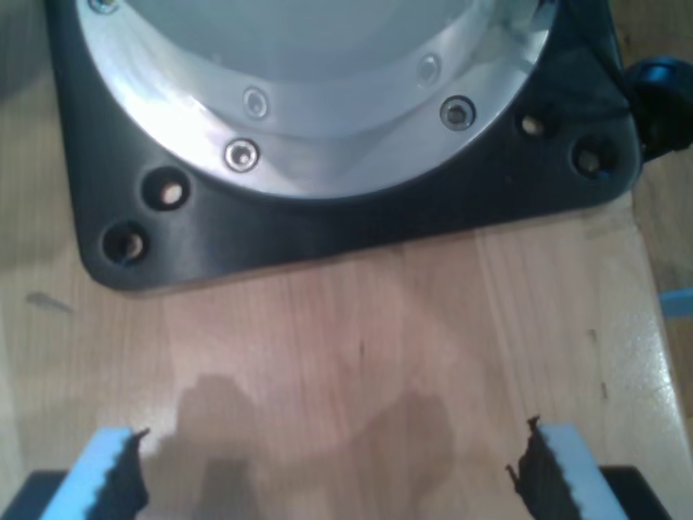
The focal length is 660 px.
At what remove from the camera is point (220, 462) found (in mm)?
170

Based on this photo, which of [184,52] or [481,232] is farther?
[481,232]

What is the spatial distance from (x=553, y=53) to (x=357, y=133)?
5.7cm

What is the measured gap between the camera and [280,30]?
0.089 m

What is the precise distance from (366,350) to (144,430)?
0.199 feet

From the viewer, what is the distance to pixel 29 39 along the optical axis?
181 mm

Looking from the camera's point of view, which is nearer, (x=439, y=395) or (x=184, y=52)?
(x=184, y=52)

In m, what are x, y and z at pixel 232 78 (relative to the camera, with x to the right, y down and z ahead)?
(-0.019, -0.031, 0.112)

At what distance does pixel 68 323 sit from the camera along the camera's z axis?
174 millimetres

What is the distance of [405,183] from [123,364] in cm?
8.7

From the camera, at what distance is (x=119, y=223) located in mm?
172

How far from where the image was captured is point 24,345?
0.174 meters

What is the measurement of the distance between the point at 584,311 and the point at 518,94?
5.8 cm

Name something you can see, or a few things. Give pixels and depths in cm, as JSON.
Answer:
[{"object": "black base plate", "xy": [357, 232], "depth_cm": 16.9}, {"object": "wooden worktop", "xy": [378, 326], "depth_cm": 17.2}]

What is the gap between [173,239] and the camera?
17.1 centimetres

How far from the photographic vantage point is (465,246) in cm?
17.3

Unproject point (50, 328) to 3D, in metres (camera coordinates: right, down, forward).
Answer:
(-0.078, 0.017, 0.174)
